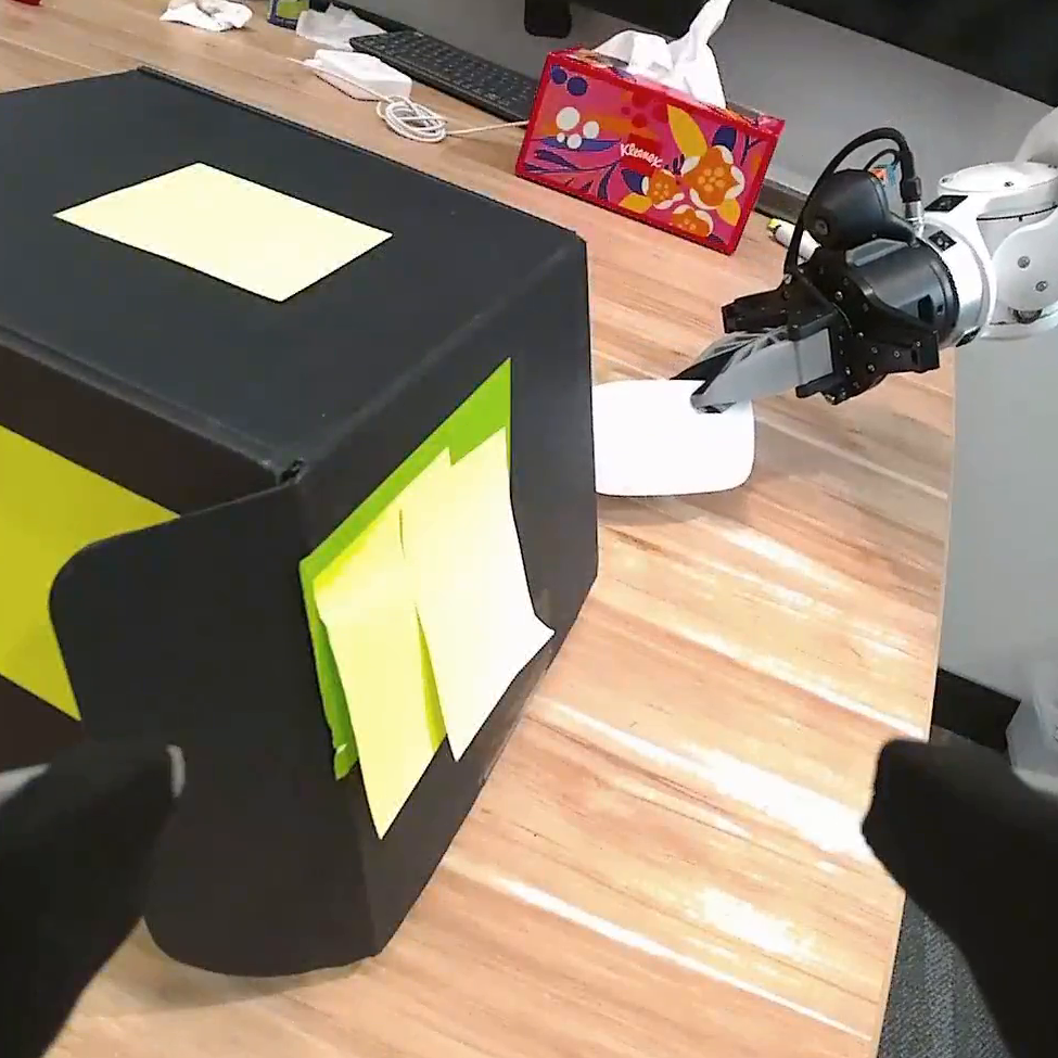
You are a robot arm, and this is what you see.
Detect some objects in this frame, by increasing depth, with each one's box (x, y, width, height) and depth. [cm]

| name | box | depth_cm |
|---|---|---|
| yellow sticky note | [313, 503, 132, 335] | 25.6 |
| yellow sticky note | [398, 430, 154, 327] | 30.7 |
| yellow sticky note | [56, 163, 334, 138] | 31.6 |
| red tissue box | [515, 50, 268, 204] | 97.9 |
| black keyboard | [352, 29, 187, 95] | 127.7 |

